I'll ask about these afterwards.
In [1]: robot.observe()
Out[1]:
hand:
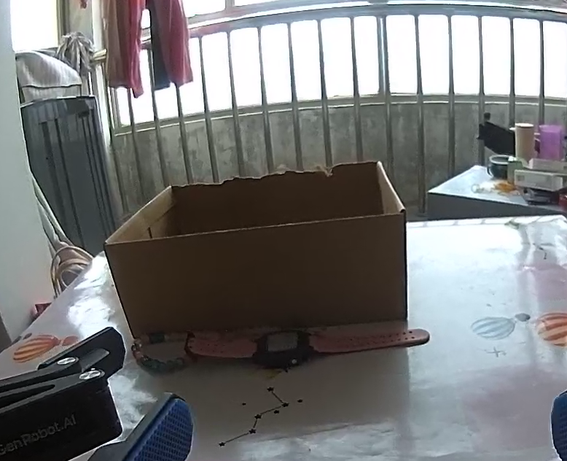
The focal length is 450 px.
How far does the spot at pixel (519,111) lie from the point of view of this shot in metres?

1.67 m

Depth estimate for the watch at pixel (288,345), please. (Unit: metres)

0.36 m

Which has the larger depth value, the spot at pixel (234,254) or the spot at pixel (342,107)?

The spot at pixel (342,107)

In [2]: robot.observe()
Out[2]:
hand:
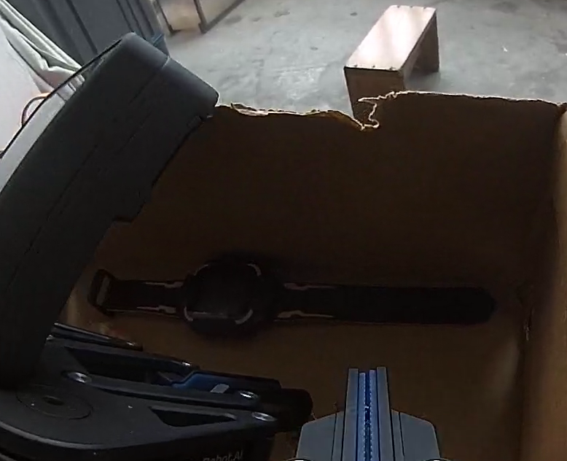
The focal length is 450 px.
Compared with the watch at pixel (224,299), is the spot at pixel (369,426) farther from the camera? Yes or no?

No

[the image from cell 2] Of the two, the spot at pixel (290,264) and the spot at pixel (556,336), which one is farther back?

The spot at pixel (290,264)

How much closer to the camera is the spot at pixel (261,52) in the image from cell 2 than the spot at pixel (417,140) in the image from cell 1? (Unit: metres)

0.51 m

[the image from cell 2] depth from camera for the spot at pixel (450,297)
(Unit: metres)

0.20 m

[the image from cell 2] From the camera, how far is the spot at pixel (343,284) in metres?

0.23 m

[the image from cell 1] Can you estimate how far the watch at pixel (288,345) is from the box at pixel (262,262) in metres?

0.07 m

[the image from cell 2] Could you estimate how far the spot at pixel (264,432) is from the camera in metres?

0.11 m

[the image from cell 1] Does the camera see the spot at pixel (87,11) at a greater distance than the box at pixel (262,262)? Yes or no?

Yes

